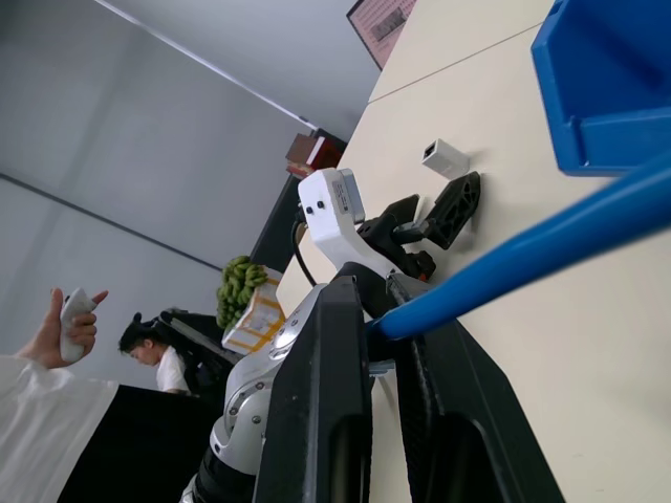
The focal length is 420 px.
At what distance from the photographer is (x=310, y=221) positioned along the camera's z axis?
0.298 m

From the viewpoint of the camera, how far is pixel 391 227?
329 millimetres

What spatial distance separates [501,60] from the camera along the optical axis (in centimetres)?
36.8

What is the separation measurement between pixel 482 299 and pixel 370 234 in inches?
10.22

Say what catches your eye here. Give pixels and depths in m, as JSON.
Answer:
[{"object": "person", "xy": [47, 343], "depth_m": 0.736}]

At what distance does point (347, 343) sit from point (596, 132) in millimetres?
164

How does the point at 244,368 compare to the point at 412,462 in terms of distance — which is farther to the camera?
the point at 244,368

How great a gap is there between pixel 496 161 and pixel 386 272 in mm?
123

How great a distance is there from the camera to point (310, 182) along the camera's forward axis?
0.293 metres

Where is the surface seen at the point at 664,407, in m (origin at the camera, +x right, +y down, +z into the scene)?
(0.126, 0.059, 0.154)

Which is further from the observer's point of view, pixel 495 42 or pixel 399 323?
pixel 495 42

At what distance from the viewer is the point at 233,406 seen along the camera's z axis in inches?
10.51

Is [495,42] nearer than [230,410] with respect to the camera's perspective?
No

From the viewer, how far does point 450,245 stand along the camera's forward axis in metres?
0.303

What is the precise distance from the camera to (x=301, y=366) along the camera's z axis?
6.7 cm

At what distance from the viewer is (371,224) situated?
1.099 ft

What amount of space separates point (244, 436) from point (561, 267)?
26.0 cm

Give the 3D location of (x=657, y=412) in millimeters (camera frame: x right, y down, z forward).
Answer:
(125, 61, 155)
